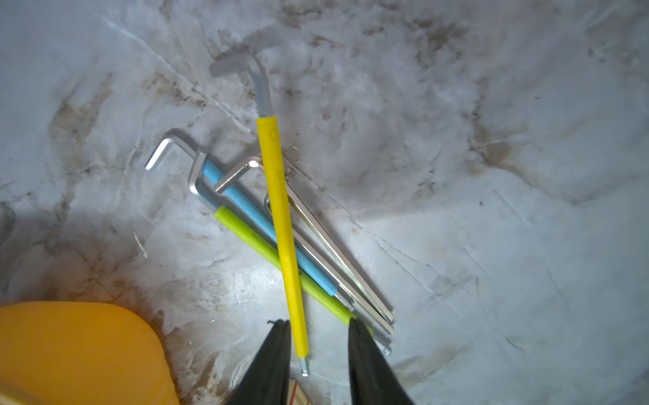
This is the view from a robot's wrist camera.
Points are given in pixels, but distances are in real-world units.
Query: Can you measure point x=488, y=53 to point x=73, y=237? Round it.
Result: Approximately 26 cm.
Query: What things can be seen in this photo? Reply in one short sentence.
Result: There are several hex keys, a yellow-orange object in the corner, part of a small brownish object and dark gripper fingers on a grey marbled surface.
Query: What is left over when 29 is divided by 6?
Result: 5
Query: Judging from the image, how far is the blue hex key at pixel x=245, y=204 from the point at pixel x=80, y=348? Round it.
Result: About 12 cm apart.
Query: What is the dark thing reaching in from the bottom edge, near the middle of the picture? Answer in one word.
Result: Gripper
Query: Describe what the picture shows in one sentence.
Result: A gripper is held above a small pile of L-shaped hex keys, some with coloured sleeves, lying on a grey marbled surface.
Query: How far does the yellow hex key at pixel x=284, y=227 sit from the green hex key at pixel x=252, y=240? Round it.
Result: ~3 cm
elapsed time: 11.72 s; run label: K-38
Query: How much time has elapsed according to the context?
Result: 11.72 s
